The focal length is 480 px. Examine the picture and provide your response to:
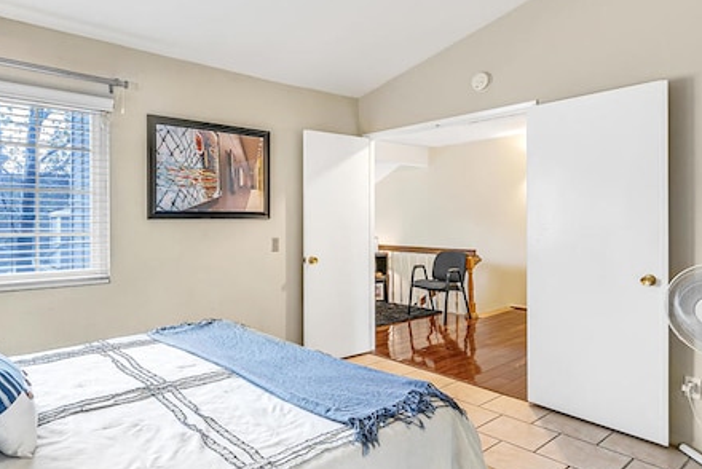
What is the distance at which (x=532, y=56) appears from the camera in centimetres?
327

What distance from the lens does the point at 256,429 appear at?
1.37 m

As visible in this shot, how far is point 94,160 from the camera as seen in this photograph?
110 inches

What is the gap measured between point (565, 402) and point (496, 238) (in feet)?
12.7

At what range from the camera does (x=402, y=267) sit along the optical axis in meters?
6.58

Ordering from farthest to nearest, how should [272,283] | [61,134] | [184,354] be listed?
[272,283]
[61,134]
[184,354]

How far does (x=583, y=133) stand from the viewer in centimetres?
300

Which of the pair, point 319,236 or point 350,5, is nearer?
point 350,5

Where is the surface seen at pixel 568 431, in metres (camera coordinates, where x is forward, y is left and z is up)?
(2.96, -1.22, -1.12)

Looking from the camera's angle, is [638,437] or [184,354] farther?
[638,437]

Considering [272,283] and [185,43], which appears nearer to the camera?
[185,43]

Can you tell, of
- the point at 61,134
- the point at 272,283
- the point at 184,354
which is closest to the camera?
the point at 184,354

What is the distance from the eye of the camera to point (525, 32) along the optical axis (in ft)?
10.8

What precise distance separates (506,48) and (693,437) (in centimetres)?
251

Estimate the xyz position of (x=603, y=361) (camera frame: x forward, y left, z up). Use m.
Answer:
(2.97, -1.41, -0.72)

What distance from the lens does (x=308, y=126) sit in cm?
403

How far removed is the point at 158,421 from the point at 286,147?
2802 millimetres

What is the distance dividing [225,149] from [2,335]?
72.6 inches

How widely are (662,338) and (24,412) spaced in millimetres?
2937

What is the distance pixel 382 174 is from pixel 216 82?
468cm

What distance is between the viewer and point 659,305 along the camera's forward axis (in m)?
2.77

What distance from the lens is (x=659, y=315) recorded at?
2774 millimetres

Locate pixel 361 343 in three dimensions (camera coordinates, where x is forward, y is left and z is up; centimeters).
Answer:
(429, -6, -96)
